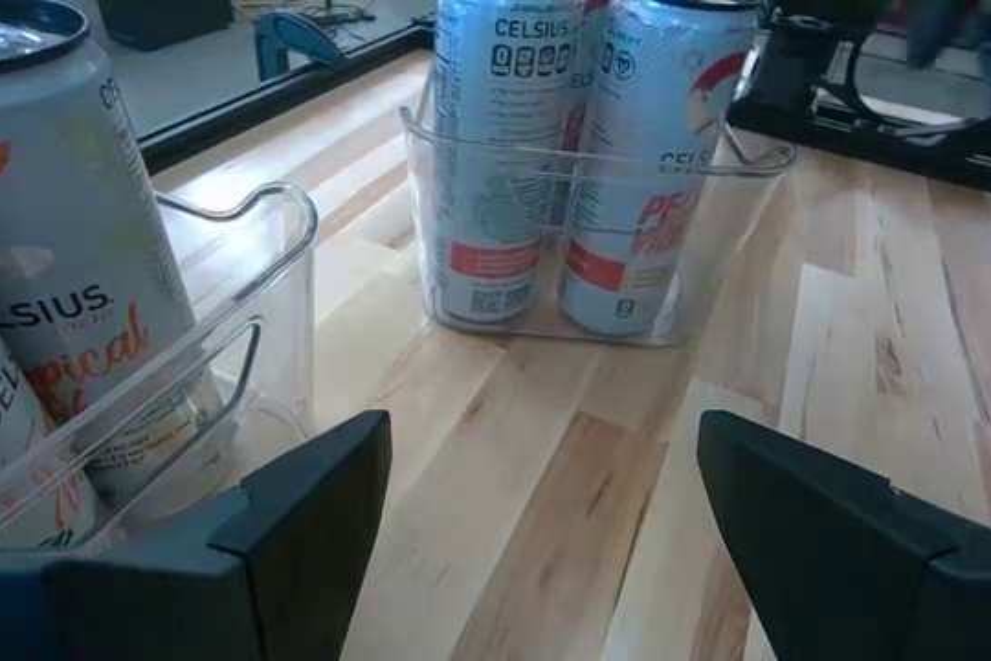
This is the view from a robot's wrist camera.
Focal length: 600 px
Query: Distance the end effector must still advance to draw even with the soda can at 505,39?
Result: 13.8 centimeters
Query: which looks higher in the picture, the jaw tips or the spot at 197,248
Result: the spot at 197,248
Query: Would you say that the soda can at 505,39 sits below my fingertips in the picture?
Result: no
